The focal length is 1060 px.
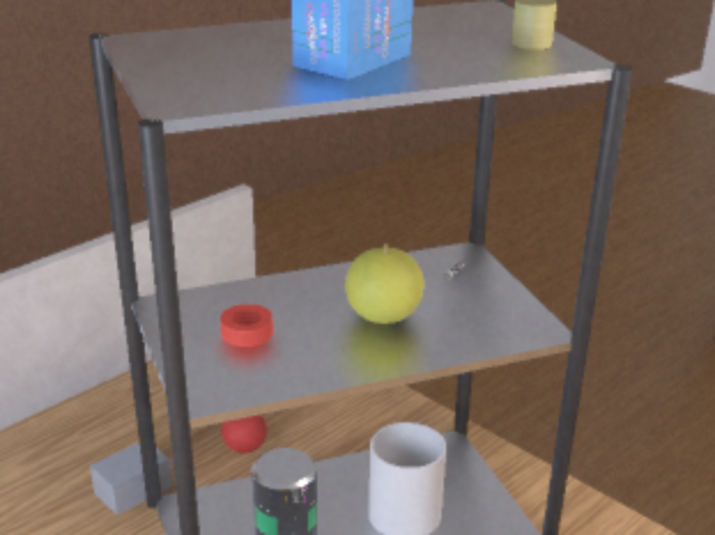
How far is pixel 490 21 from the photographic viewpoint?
1.09 metres

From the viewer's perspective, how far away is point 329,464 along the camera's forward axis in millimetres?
1361

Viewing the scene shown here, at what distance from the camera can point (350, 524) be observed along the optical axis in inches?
49.60

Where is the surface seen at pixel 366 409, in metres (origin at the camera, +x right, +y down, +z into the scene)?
(0.013, 0.202, 1.487)

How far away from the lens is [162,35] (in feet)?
3.38

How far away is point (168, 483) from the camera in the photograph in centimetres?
132.6

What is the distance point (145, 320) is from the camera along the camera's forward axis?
1.12 metres

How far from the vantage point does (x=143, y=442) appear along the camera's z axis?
124.5cm

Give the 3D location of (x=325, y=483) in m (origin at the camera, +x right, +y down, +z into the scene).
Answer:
(-0.041, 0.275, 1.328)

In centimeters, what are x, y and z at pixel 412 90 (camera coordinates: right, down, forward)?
(4.6, -14.7, 90.1)

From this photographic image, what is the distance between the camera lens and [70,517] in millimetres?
1278

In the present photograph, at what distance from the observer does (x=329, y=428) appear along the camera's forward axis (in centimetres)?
144.8
